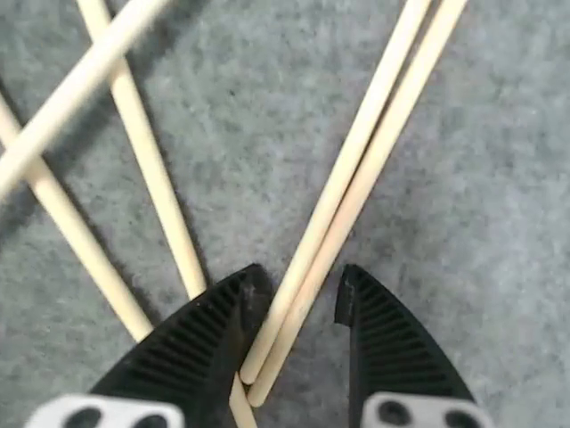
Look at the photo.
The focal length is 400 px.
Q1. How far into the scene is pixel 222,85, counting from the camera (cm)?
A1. Roughly 10.6 cm.

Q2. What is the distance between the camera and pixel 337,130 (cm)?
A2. Roughly 11.4 cm.

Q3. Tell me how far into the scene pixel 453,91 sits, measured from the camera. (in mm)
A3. Roughly 113 mm.

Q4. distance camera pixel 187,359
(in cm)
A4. Roughly 9.0 cm.

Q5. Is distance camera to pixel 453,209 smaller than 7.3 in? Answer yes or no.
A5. Yes.

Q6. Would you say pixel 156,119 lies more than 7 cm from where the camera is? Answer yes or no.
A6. Yes.

